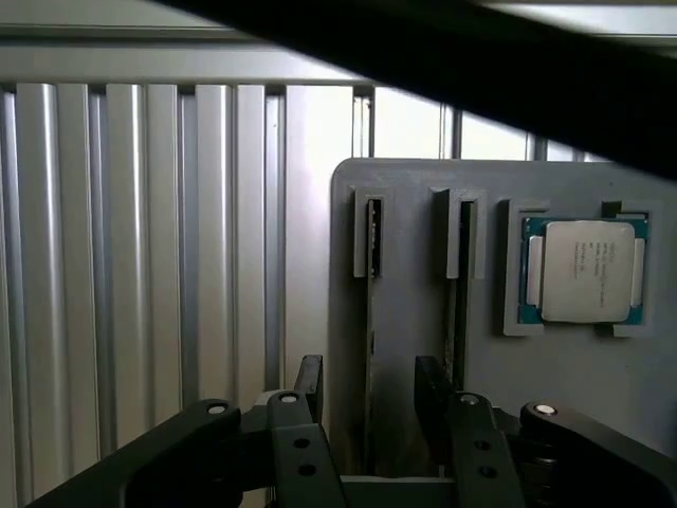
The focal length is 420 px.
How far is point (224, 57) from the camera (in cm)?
18.7
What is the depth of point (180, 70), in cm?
18.7
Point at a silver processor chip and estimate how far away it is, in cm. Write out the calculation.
Position in the image: (586, 286)
Edge pixels: (584, 322), (590, 221)
Apparent size = √((590 - 584)² + (322 - 221)²) = 101 px
Physical size ≈ 4.2 cm
Distance = focal length · physical size / apparent size = 420 · 4.2 / 101 = 17.5 cm
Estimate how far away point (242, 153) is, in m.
0.190
